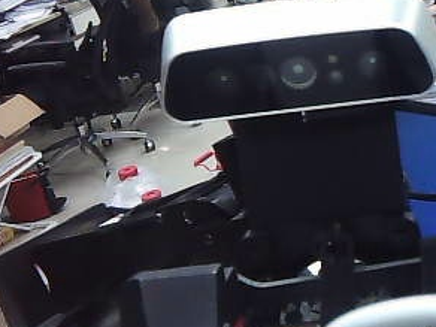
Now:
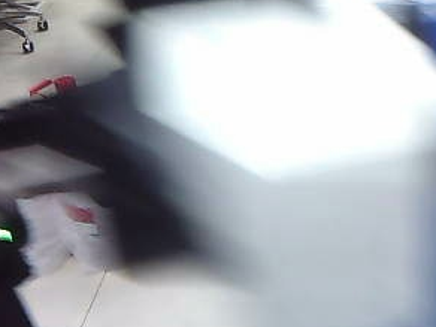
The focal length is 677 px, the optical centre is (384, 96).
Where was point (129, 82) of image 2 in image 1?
moved
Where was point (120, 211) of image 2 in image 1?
moved
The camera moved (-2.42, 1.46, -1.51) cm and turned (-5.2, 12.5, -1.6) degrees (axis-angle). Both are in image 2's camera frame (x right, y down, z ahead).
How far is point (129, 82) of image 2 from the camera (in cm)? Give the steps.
Match in image 1: it moved, so can't triangulate
Depth ≈ 19.2 cm
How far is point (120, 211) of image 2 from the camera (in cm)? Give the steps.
Match in image 1: it moved, so can't triangulate
Depth ≈ 19.1 cm
